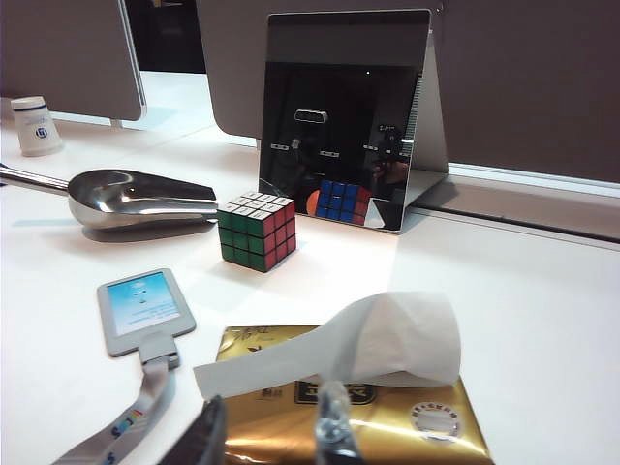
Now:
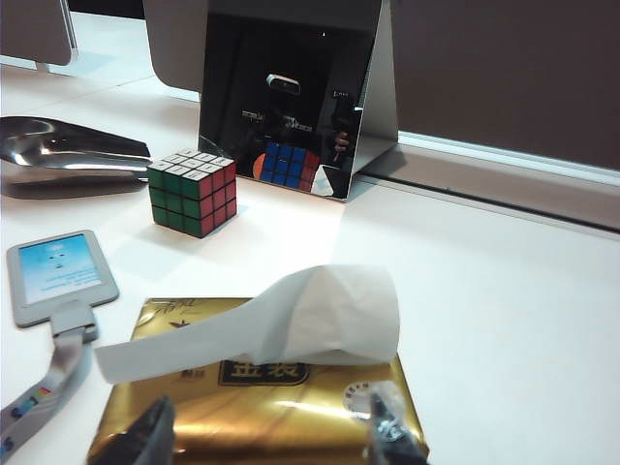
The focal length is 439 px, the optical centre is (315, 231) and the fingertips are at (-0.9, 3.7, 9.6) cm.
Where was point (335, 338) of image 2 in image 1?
[401, 360]
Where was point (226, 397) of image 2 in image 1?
[302, 414]
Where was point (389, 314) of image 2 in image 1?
[451, 337]
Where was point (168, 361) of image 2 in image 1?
[250, 381]
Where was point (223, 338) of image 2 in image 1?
[296, 360]
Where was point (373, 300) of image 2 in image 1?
[434, 324]
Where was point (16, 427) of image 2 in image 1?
[117, 444]
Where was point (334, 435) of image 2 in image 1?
[403, 450]
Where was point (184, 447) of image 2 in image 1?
[269, 458]
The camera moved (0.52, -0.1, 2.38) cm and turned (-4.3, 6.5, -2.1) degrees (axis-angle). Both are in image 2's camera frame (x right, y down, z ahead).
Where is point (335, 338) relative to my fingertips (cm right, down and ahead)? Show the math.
Same point in image 1: (401, 360)
Lens distortion: small
Without the rotation = (401, 360) rotated by (4.3, -6.5, 2.1) degrees = (345, 325)
Parallax in y = 325 - 338 = -13 px
Pixels from centre = 325 - 231 = 94 px
Depth = (focal length * move down - pixels from centre * move ahead) / parallax = (439 * (-0.1) - 94 * 2.38) / (-13) = (-43.9 - 223.72) / (-13) = -267.62 / (-13) = 20.6 cm
Right of the camera = (x - centre x) * depth / focal length = (335 - 315) * 20.6 / 439 = 0.9 cm
Down from the camera = (y - centre y) * depth / focal length = (338 - 231) * 20.6 / 439 = 5.0 cm
From the fingertips = (right, down, depth) - fingertips = (0.9, 5.0, 20.6) - (-0.9, 3.7, 9.6) = (1.8, 1.3, 11.0) cm
Would closing now pinch that exact spot? no
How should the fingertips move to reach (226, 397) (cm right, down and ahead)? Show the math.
Same point in image 1: (302, 414)
Lens distortion: small
Without the rotation = (302, 414) rotated by (4.3, -6.5, 2.1) degrees = (247, 377)
Parallax in x = 247 - 226 = 21 px
Pixels from centre = 247 - 315 = -68 px
Depth = (focal length * move right - pixels from centre * move ahead) / parallax = (439 * 0.52 - (-68) * 2.38) / 21 = (228.28 - (-161.84)) / 21 = 390.12 / 21 = 18.6 cm
Right of the camera = (x - centre x) * depth / focal length = (226 - 315) * 18.6 / 439 = -3.8 cm
Down from the camera = (y - centre y) * depth / focal length = (397 - 231) * 18.6 / 439 = 7.0 cm
From the fingertips = (right, down, depth) - fingertips = (-3.8, 7.0, 18.6) - (-0.9, 3.7, 9.6) = (-2.9, 3.3, 9.0) cm
Would closing now pinch that exact spot? no
